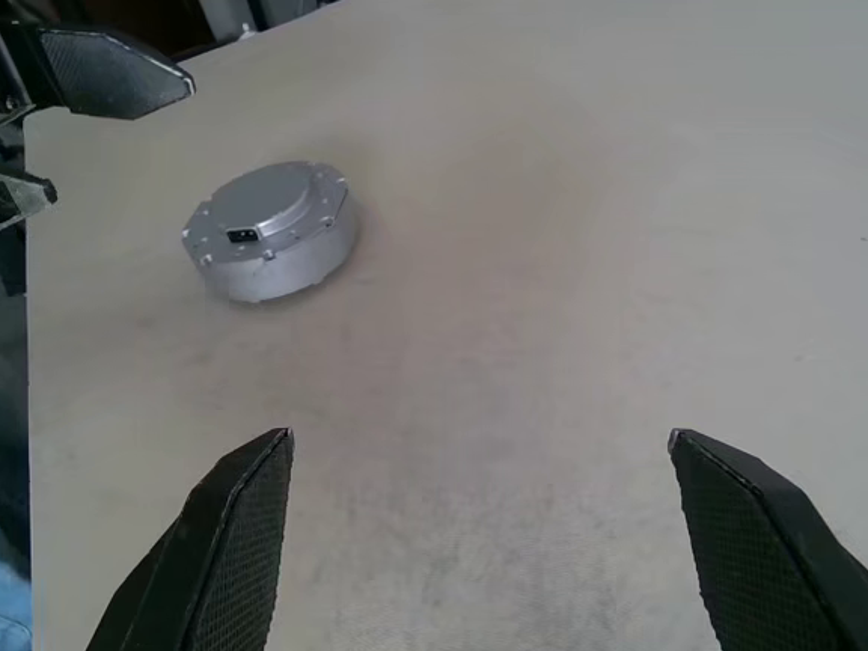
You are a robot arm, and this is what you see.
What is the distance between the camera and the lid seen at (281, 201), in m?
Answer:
0.306
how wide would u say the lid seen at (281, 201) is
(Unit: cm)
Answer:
9.0
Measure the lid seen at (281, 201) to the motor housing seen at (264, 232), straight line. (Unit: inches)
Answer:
0.8
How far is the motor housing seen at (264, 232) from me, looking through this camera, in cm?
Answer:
29.9
